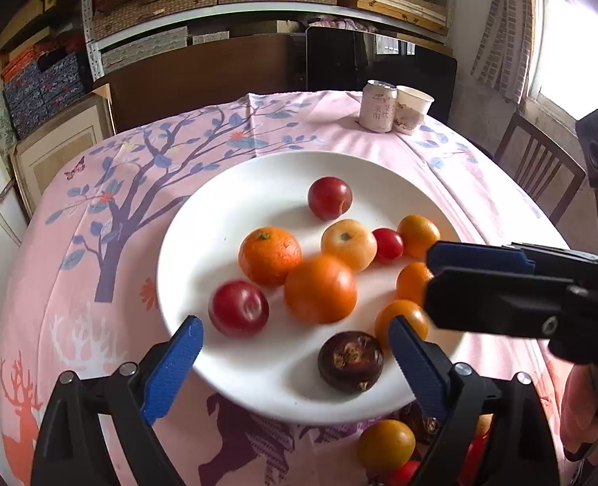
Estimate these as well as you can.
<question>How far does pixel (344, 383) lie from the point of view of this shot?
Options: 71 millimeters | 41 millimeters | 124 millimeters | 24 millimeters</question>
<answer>124 millimeters</answer>
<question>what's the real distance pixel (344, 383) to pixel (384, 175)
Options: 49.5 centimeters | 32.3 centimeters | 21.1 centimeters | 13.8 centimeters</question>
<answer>21.1 centimeters</answer>
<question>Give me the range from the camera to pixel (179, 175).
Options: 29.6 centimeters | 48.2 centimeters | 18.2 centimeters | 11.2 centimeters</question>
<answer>29.6 centimeters</answer>
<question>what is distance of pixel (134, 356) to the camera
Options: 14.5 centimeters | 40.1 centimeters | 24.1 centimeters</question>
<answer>14.5 centimeters</answer>
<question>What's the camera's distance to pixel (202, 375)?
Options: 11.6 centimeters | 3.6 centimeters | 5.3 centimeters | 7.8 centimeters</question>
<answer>11.6 centimeters</answer>
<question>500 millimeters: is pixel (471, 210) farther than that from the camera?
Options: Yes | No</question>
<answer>No</answer>
